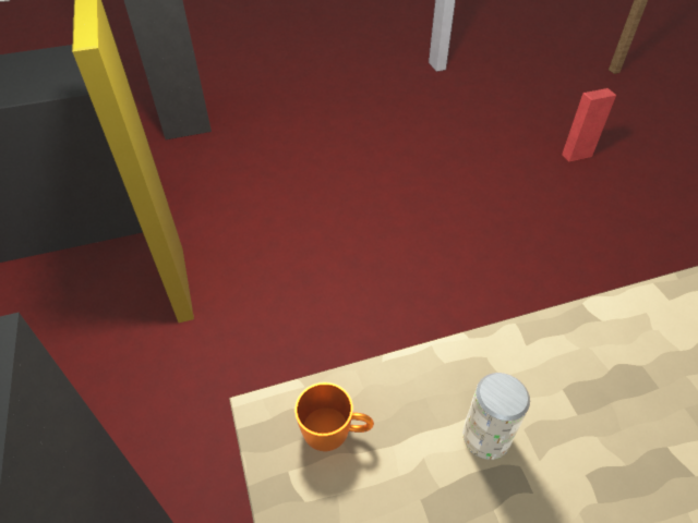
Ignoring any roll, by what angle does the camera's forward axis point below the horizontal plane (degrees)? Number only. 47
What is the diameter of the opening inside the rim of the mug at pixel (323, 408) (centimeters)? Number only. 7
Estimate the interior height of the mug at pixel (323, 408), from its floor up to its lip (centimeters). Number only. 6
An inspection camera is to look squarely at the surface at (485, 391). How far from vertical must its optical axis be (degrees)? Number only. 2
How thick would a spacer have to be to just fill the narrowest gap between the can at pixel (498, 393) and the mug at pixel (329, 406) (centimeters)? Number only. 12
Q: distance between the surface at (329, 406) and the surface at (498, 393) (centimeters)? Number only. 25
